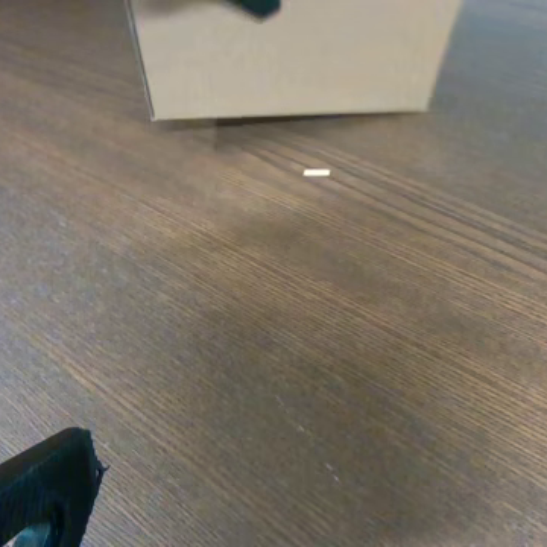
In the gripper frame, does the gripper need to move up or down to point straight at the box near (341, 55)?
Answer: Up.
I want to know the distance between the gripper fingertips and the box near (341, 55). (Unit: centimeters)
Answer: About 27.9 cm.
